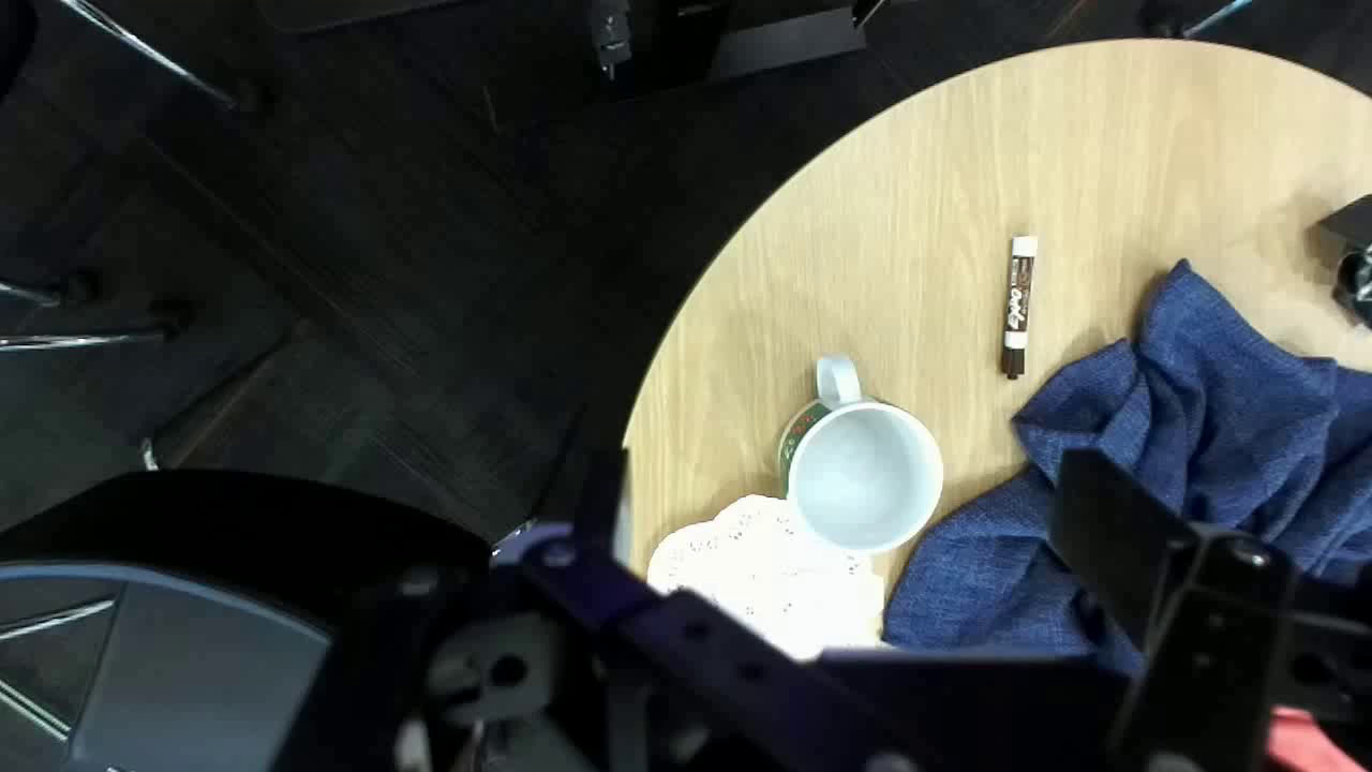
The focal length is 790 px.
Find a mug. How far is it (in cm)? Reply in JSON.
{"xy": [860, 459], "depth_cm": 67.0}
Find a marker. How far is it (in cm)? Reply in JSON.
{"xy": [1026, 242], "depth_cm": 64.5}
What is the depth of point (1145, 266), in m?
0.674
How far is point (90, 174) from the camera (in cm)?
128.0
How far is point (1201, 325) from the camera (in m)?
0.652
